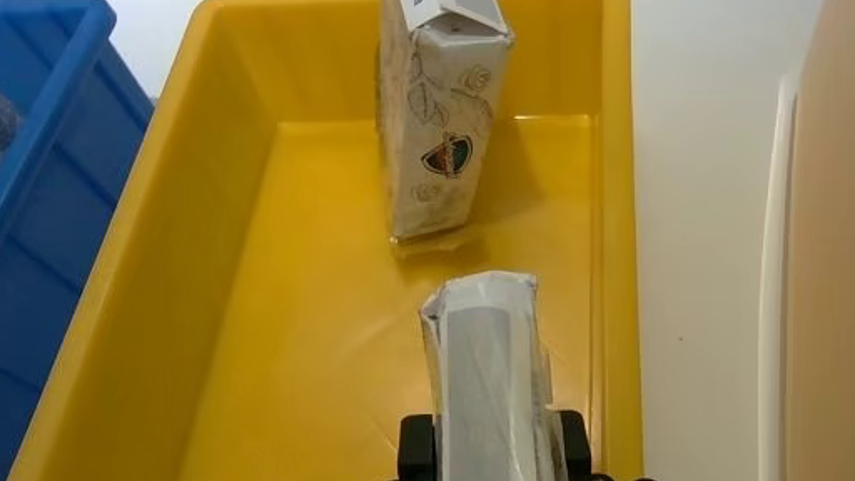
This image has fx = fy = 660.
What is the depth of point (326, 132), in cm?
32.4
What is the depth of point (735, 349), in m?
0.258
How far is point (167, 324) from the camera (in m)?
0.248
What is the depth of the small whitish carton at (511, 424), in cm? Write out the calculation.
True span ≈ 3.0 cm
Edge pixels: (437, 425), (560, 424)
Span in the image = √((560 − 437)² + (425 − 424)²) = 123 px
Distance from the camera = focal length × true span ÷ span in the image = 660 × 3.0 ÷ 123 = 16.1 cm
